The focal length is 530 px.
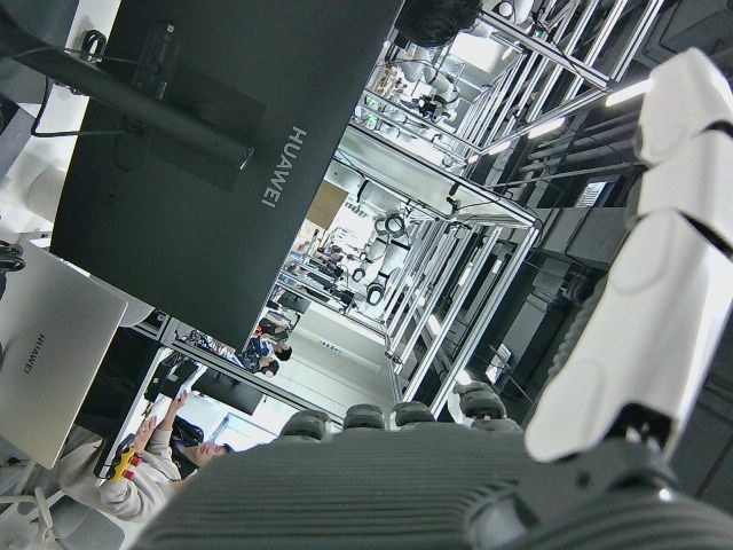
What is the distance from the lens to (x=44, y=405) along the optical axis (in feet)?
2.835

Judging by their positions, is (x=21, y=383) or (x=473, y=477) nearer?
(x=473, y=477)

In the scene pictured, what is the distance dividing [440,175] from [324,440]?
2.141 metres

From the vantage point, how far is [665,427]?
0.306ft

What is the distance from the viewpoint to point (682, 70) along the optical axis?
12.3cm

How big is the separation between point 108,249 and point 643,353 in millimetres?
770

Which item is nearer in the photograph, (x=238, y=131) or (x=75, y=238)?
(x=238, y=131)

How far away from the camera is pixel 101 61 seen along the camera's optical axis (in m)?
0.683

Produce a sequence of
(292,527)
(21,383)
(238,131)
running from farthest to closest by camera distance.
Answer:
(21,383), (238,131), (292,527)

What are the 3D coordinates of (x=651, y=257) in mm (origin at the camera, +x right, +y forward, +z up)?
(55, 103, 4)

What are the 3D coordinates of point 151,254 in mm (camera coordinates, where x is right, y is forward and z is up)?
(-298, 731, 33)

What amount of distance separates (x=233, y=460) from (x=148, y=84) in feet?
2.241

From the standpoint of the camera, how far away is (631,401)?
9.4 cm

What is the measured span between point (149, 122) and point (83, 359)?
442 millimetres

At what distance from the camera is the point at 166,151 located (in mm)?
688

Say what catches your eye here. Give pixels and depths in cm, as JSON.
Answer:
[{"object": "pale laptop lid", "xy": [46, 356], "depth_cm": 86.1}, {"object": "dark monitor", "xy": [219, 150], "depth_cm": 60.4}]

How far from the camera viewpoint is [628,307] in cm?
10.2

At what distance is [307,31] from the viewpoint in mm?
634
